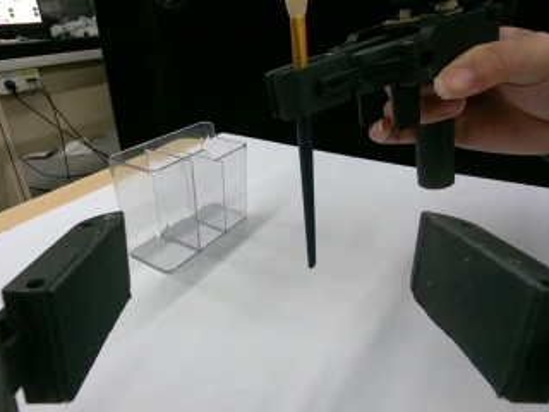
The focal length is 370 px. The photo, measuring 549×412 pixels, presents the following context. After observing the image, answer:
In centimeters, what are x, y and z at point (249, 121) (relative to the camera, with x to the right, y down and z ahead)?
(-8.4, -27.7, 121.5)

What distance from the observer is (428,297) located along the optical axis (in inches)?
3.55

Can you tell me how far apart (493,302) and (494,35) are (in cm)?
19.2

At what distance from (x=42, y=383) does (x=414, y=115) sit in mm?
218

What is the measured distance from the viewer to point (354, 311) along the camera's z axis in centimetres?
30.2

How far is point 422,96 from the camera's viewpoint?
0.755ft

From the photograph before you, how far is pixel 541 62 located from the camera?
0.204 meters

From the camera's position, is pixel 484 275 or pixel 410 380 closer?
pixel 484 275

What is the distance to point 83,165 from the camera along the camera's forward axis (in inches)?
69.41

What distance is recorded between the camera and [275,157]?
599mm

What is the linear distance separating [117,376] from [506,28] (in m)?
0.317

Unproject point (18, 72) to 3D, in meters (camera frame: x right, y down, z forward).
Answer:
(-1.008, -0.524, 1.369)

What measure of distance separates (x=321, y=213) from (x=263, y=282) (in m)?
0.141

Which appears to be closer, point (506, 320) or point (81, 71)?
point (506, 320)

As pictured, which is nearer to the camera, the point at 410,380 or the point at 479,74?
the point at 479,74

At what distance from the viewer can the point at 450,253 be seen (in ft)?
0.263

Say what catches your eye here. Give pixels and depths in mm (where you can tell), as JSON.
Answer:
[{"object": "organizer", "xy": [179, 206], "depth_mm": 320}, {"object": "brush", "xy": [304, 172]}]

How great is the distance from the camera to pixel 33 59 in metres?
1.341
